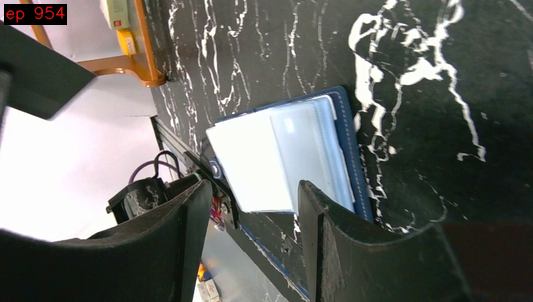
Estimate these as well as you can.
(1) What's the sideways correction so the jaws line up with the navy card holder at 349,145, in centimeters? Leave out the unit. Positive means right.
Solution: +6.0
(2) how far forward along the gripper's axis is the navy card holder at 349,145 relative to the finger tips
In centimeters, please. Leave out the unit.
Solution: 3.1
